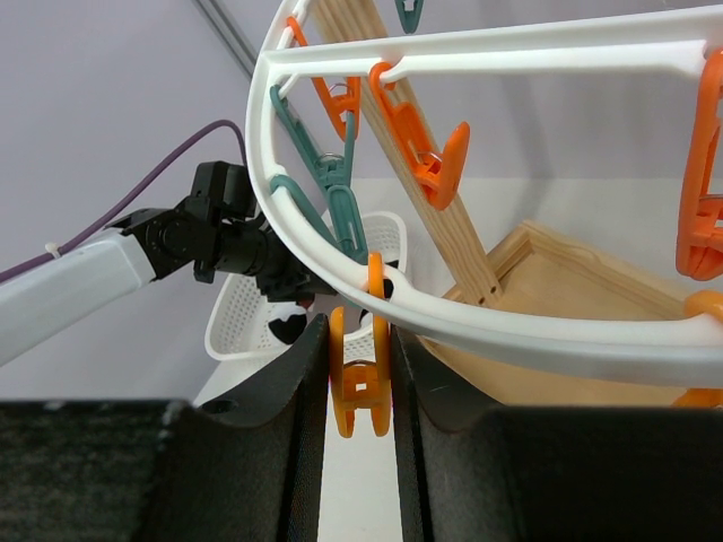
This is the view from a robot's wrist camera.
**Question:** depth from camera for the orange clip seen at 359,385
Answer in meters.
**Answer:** Approximately 0.150 meters.

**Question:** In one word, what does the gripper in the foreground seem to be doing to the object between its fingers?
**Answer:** Grasping

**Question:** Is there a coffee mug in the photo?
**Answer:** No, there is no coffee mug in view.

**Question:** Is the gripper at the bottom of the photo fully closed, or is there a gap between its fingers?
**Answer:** Partly open, with a gap

